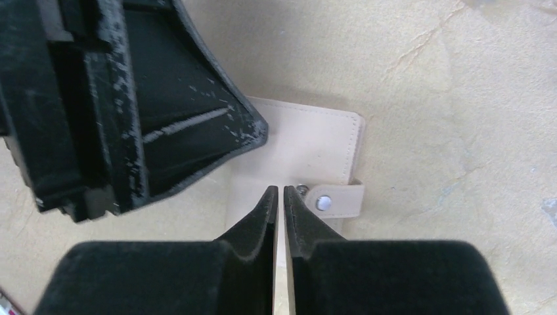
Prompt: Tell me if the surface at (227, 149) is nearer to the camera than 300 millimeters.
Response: Yes

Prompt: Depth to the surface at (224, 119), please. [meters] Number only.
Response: 0.126

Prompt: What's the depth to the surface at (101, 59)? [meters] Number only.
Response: 0.070

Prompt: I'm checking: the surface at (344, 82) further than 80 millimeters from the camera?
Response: Yes

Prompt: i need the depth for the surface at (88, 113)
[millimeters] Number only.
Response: 73

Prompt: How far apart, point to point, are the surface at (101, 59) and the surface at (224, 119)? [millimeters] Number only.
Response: 59

